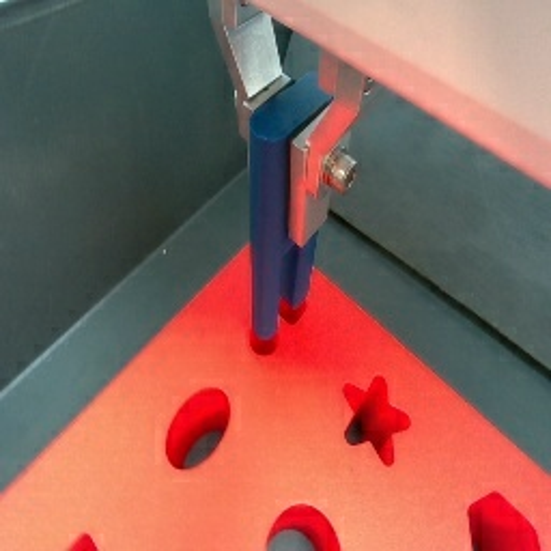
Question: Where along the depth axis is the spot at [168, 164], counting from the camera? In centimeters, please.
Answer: 28.1

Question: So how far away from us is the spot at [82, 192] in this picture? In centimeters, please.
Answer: 23.3

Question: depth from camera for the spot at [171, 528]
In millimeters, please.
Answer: 151

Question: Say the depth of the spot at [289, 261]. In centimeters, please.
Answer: 17.6

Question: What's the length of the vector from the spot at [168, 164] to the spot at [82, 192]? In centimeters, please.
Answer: 7.1

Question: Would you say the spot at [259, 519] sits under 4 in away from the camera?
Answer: No.

